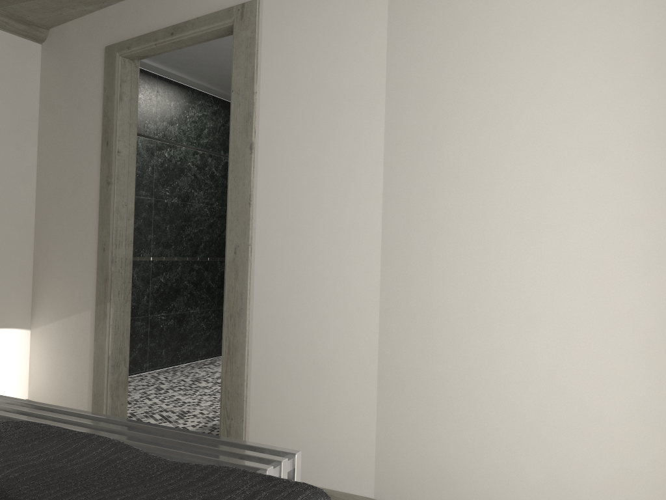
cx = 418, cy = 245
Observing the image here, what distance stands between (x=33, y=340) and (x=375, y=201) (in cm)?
323

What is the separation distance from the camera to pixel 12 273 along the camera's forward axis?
417 cm

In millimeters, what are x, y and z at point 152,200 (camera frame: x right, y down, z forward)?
(-2490, -427, 5326)

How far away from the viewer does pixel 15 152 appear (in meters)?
4.18

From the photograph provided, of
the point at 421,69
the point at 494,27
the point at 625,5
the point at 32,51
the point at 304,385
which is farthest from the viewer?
the point at 32,51

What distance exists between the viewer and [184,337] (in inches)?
225

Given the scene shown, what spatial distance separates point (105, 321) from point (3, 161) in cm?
150

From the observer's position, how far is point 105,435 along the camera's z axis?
6.03 ft

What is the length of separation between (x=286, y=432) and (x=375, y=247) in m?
1.07

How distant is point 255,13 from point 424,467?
2.46 metres

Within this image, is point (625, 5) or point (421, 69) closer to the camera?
point (625, 5)

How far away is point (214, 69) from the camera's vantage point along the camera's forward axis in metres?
5.25

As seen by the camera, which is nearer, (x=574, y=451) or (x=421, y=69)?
(x=574, y=451)

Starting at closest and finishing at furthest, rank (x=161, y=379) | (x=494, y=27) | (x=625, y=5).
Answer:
(x=625, y=5)
(x=494, y=27)
(x=161, y=379)

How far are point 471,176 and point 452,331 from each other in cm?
68

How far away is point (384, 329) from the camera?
2.70 metres

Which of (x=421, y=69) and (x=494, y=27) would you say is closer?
(x=494, y=27)

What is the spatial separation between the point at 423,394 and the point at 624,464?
891 millimetres

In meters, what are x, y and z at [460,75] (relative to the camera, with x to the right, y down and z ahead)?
(0.19, -0.75, 2.52)

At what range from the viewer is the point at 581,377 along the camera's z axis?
7.21 ft

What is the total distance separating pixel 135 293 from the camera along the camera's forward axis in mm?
5172

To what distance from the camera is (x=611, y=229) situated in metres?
2.15

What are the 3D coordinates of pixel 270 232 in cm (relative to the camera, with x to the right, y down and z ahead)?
(-77, -7, 297)
